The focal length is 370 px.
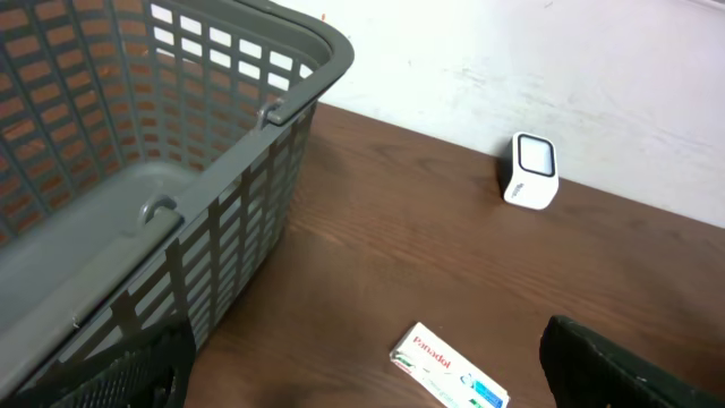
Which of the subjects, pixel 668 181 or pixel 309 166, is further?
pixel 668 181

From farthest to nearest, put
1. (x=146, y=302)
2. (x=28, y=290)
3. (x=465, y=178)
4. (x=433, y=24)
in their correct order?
(x=465, y=178)
(x=433, y=24)
(x=28, y=290)
(x=146, y=302)

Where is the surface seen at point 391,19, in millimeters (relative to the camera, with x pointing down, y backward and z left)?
(-322, -640, -46)

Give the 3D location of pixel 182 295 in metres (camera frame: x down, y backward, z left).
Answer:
(0.061, -0.243, 0.121)

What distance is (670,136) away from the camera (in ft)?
2.193

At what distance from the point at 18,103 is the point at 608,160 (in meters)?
0.890

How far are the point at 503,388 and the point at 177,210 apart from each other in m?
0.416

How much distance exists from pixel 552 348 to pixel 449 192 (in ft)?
1.882

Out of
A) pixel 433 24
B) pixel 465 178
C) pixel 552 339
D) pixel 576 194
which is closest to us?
pixel 552 339

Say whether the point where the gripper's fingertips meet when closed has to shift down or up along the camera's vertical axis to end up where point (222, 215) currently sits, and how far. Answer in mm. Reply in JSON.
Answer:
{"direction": "up", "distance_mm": 25}

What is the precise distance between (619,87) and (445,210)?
0.372 m

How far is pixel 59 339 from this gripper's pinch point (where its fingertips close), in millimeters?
103

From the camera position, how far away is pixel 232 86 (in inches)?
15.64

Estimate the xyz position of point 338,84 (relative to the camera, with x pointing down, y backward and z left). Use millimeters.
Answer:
(-240, -739, 55)

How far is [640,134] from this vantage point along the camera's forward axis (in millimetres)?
677

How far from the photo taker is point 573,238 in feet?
2.095

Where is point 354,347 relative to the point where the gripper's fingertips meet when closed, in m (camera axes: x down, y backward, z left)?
(0.131, -0.326, 0.012)

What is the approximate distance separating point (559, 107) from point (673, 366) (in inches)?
17.46

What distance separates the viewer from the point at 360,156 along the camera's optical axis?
66.6cm

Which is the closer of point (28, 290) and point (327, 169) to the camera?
point (28, 290)

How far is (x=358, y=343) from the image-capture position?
425 millimetres

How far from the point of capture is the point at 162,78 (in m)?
0.422

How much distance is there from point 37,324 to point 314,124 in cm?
61.7

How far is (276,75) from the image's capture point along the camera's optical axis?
1.230 ft

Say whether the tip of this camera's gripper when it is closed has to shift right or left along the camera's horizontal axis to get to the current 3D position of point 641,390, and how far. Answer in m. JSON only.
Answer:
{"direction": "right", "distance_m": 0.048}

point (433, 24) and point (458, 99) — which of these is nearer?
point (433, 24)

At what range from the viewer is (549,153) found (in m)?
0.664
